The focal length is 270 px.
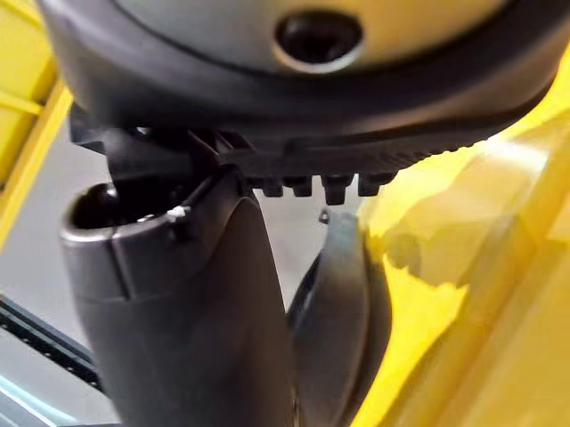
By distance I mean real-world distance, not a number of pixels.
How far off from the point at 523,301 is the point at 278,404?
8.3 centimetres

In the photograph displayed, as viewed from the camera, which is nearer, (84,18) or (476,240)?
(84,18)

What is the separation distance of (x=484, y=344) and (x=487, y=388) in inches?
0.55

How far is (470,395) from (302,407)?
0.211 feet

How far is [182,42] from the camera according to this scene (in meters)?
0.05

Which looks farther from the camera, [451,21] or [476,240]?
[476,240]

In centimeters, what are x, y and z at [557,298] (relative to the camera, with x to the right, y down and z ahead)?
(7.8, 2.4, 7.7)

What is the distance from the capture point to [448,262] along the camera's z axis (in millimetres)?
115

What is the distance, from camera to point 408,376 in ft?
0.36

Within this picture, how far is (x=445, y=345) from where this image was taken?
10.0cm

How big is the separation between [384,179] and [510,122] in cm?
4.1

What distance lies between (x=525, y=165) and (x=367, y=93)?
88mm

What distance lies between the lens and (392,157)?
0.08m

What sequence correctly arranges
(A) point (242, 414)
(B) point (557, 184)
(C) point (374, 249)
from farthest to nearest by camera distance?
(C) point (374, 249), (B) point (557, 184), (A) point (242, 414)

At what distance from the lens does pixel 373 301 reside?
13.9 cm

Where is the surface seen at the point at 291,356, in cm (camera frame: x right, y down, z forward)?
(0.0, 4.4, 8.5)

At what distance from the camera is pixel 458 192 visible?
127 millimetres

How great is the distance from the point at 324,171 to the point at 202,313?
5.5 centimetres

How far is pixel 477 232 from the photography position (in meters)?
0.11

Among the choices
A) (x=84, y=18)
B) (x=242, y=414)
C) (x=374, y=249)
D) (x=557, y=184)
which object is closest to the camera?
(x=84, y=18)

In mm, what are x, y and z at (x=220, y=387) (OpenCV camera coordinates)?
(-16, 38, 60)

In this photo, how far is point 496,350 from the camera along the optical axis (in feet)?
0.28

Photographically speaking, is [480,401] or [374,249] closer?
[480,401]
